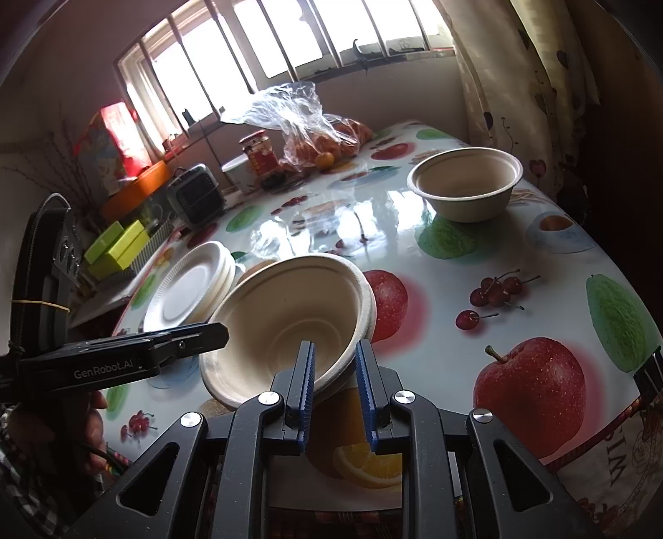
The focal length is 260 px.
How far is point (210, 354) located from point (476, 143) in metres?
0.863

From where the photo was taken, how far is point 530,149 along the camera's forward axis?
38.5cm

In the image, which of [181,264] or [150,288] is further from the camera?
[150,288]

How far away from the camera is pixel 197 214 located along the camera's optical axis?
0.534m

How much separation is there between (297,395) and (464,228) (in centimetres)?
24.0

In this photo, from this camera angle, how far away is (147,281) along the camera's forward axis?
0.467 meters

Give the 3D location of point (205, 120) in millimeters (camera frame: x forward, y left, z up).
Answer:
(689, 425, 508)

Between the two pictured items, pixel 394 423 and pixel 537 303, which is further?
pixel 537 303

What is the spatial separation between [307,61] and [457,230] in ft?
2.486

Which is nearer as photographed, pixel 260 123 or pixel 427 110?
pixel 260 123

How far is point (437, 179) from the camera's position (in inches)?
11.16

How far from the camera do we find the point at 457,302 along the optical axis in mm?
186

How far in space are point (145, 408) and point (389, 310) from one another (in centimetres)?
29.4

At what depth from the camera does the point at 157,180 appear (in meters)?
0.687

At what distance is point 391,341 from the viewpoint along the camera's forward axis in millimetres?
183

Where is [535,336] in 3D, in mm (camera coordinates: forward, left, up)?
(135, -146, -45)

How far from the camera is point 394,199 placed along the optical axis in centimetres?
33.5

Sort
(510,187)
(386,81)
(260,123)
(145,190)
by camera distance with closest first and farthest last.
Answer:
(510,187)
(260,123)
(386,81)
(145,190)

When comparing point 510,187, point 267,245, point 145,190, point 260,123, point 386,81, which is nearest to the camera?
point 510,187

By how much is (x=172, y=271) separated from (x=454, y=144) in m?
0.553

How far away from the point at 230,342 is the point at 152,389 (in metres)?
0.165

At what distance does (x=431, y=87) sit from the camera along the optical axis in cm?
58.9

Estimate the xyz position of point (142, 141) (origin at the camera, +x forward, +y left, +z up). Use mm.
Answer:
(677, 699, 488)
